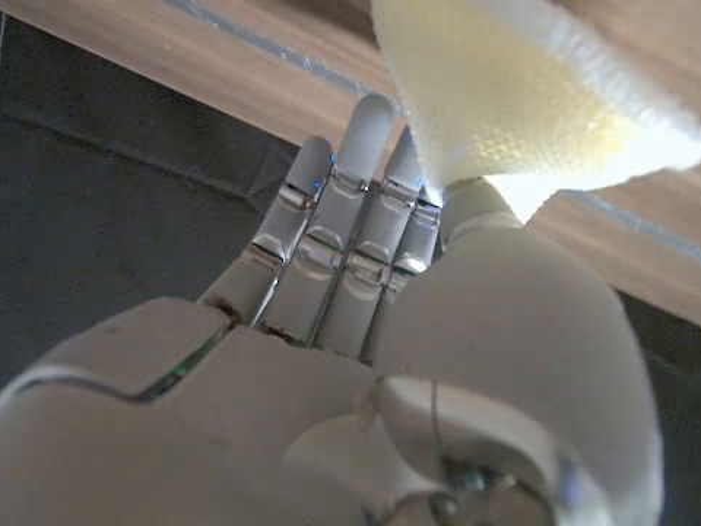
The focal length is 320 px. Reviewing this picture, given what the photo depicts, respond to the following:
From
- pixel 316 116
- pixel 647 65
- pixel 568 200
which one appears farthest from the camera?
pixel 316 116

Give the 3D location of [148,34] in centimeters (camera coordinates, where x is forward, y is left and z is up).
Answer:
(27.8, 16.8, 17.5)

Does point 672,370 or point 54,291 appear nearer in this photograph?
point 54,291

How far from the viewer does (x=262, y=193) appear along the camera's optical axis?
18.60 inches

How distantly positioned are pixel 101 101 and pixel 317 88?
387 mm

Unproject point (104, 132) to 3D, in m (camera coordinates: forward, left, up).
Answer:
(0.458, 0.339, 0.166)

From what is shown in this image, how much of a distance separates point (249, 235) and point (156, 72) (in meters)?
0.205

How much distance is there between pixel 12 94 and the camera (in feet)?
1.474

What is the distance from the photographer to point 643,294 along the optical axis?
19.55 inches

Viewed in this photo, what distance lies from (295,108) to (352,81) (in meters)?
0.116

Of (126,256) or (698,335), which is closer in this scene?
(126,256)

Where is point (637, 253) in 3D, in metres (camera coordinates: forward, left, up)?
(0.318, -0.285, 0.008)

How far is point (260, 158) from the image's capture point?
0.467 metres

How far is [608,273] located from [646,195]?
32.1 centimetres

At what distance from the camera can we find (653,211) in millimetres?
215

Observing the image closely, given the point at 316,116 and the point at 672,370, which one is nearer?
the point at 316,116

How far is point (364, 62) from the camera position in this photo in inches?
7.27

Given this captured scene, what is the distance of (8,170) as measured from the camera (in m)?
0.459

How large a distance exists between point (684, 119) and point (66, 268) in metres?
0.650

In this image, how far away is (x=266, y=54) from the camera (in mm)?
226

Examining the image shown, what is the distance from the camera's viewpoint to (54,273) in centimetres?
47.8

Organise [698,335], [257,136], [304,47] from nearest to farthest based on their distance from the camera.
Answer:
[304,47]
[257,136]
[698,335]

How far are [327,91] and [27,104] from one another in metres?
0.476
